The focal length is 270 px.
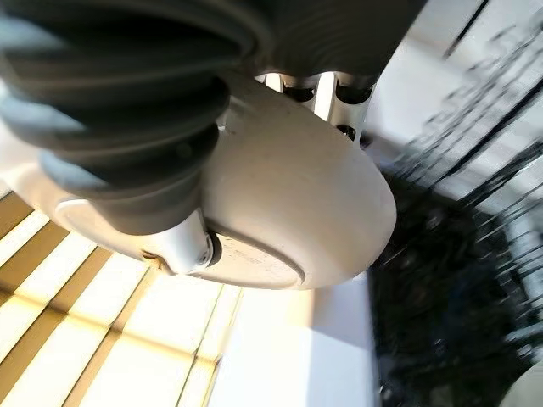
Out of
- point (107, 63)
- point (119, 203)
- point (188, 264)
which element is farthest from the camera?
point (188, 264)

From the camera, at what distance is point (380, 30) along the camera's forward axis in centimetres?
7.0

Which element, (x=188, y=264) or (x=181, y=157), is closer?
(x=181, y=157)

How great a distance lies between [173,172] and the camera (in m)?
0.06

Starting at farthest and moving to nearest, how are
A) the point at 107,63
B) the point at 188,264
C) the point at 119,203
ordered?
the point at 188,264 > the point at 119,203 > the point at 107,63

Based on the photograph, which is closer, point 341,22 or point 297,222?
point 341,22

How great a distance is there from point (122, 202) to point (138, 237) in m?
0.02

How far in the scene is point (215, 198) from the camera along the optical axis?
0.09 meters

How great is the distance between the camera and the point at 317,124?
3.20 inches

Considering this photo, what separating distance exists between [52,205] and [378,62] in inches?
5.42

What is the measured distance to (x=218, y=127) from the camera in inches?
2.76

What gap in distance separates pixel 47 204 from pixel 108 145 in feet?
0.30

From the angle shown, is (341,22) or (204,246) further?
(204,246)

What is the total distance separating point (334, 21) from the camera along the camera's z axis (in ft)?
0.21

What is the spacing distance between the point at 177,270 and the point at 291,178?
0.05 meters

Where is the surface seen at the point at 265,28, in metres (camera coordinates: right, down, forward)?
(0.001, -0.039, 0.055)

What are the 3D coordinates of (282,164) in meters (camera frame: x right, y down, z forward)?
(0.007, -0.016, 0.084)

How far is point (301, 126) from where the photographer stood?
0.08 metres

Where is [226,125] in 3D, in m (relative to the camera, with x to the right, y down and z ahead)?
(-0.009, -0.026, 0.077)

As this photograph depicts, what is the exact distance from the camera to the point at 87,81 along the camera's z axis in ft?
0.14

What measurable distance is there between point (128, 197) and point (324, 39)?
2.52 inches

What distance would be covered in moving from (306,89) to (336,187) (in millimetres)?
58

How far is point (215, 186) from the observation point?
8.5cm
